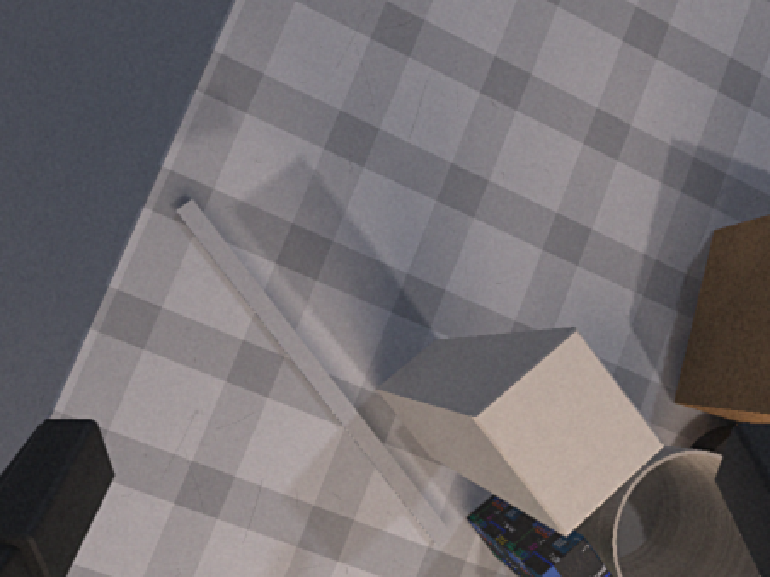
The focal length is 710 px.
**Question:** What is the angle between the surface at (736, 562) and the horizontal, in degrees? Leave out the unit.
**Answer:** 88

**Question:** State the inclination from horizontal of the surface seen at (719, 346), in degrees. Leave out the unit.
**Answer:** 90

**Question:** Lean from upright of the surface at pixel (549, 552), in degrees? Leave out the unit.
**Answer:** 1

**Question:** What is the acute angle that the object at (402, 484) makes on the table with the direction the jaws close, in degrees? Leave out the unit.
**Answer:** 52

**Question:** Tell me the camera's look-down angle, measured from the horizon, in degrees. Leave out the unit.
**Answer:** 79

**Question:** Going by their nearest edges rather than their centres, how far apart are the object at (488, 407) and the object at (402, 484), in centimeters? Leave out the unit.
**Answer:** 1.4

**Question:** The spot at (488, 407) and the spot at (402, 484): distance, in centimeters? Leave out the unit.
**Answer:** 15.4

